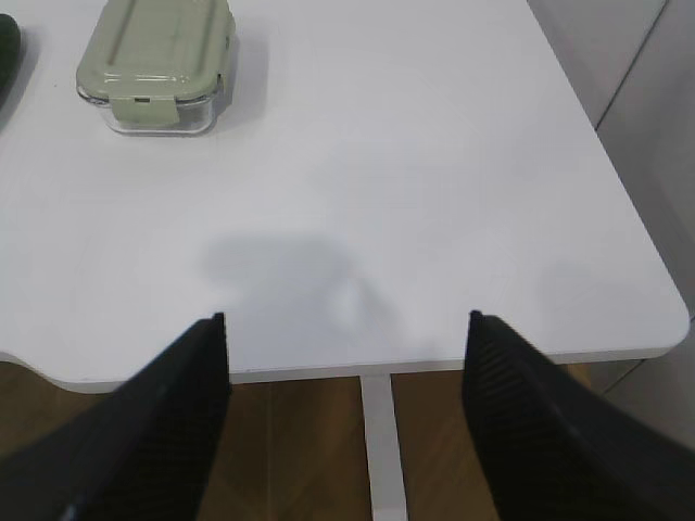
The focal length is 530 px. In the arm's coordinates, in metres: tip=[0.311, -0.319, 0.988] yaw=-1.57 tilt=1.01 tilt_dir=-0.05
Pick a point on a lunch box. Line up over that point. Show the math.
Lunch box: at (159, 66)
Where the gripper would land: (309, 488)
Gap right in the picture ≈ -0.114 m
Gap up in the picture ≈ 0.269 m
Picture right, in the arm's axes = (cos(yaw), sin(yaw)) = (cos(-1.57), sin(-1.57)) = (0.001, -1.000)
Picture up, in the arm's axes = (-sin(yaw), cos(yaw)) = (1.000, 0.001)
Move = gap right × picture right + gap up × picture up = -0.114 × (0.001, -1.000) + 0.269 × (1.000, 0.001) = (0.269, 0.114) m
Goal = tip + move = (0.311, -0.319) + (0.269, 0.114) = (0.580, -0.205) m
Length of the move = √(0.269² + 0.114²) = 0.292 m
Lined up before the move (within 0.02 m)? 0.292 ≥ 0.02, so no
